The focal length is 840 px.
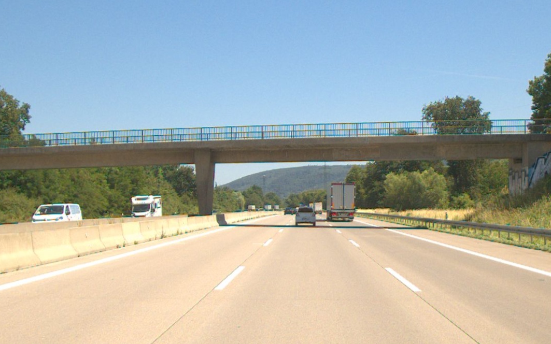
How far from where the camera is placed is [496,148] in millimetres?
61916

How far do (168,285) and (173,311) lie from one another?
13.3ft

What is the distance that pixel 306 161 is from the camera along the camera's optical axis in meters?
66.0

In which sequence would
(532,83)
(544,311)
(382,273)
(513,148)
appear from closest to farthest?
(544,311), (382,273), (513,148), (532,83)

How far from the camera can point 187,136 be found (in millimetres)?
66283

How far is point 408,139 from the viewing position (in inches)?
2432

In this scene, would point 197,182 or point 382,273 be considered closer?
point 382,273

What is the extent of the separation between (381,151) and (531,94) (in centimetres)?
1854

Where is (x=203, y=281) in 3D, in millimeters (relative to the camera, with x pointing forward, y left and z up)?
(17199, 1475, -2137)

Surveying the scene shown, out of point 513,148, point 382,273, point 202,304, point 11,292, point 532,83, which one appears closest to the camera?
point 202,304

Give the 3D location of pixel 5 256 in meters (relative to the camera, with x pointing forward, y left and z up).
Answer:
(19.67, 6.21, -1.88)

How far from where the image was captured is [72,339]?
9693 mm

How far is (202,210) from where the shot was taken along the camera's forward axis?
66711 millimetres

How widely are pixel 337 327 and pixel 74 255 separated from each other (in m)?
15.7

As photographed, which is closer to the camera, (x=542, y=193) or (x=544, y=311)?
(x=544, y=311)

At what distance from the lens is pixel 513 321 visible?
1104cm

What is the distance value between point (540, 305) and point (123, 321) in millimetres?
6527

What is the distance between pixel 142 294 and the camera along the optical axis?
14657mm

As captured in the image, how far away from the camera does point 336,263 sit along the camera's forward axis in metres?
22.7

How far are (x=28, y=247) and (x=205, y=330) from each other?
12051 millimetres

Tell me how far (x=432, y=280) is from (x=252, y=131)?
48323 mm

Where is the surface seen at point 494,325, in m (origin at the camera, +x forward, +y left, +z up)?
(10.87, -2.90, -1.93)
